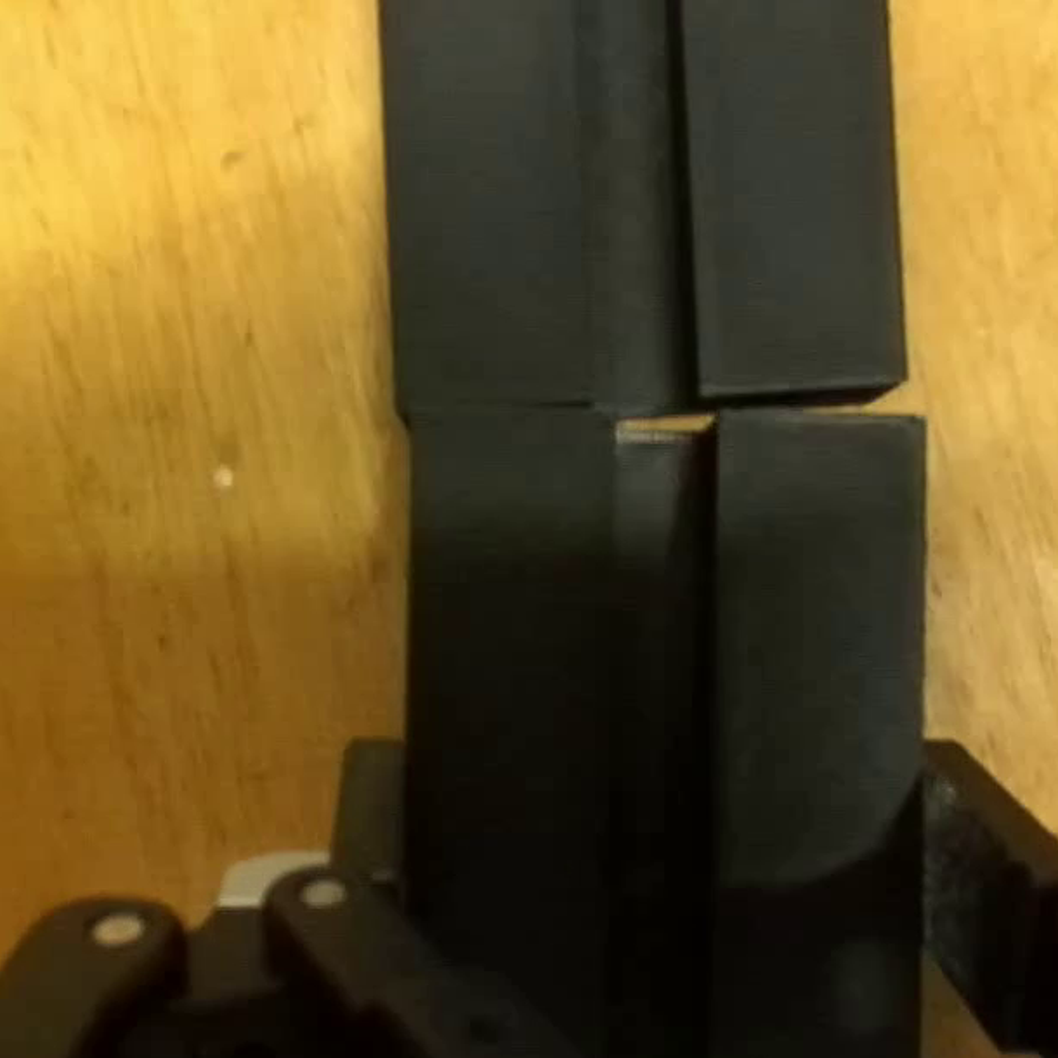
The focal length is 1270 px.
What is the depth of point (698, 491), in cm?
14.4
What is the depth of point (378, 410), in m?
0.175
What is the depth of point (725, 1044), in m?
0.143
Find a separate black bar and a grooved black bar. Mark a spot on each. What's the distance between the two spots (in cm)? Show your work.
Separate black bar: at (819, 474), depth ≈ 13.9 cm
Grooved black bar: at (510, 566), depth ≈ 13.9 cm
Gap across the image ≈ 3.5 cm
Depth gap = 13.9 - 13.9 = 0.0 cm
Distance = √(gap across the image² + depth gap²) = √(3.5² + 0.0²) = 3.5 cm
